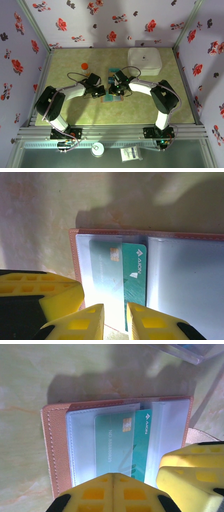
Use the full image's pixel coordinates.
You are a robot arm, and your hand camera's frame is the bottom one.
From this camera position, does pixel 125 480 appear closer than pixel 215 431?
Yes

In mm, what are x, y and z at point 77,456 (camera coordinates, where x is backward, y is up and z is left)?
(-95, -19, 24)

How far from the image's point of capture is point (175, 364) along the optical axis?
13.6 cm

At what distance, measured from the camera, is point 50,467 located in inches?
3.77

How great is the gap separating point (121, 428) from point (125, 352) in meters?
0.056

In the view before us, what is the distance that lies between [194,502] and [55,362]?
10.8 centimetres

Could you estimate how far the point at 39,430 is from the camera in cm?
8.6

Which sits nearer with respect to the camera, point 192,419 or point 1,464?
point 1,464

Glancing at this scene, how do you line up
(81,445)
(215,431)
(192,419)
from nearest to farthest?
(81,445), (192,419), (215,431)

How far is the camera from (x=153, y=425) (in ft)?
0.413

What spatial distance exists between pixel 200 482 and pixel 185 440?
3.75 inches

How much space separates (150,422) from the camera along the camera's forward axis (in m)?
0.121

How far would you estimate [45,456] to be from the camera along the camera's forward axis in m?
0.092

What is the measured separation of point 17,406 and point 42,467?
43mm

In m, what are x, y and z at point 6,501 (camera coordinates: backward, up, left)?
(-0.087, -0.046, 0.066)

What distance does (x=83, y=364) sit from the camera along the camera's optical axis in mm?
89

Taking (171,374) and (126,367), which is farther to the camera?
(171,374)

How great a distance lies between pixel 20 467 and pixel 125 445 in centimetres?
7.4

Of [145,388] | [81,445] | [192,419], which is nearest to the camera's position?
[81,445]

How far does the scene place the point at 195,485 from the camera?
0.242 ft

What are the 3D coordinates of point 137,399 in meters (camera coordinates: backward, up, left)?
(-0.121, 0.025, -0.022)

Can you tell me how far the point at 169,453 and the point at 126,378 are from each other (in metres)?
0.070

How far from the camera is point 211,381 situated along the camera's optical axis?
7.26 inches
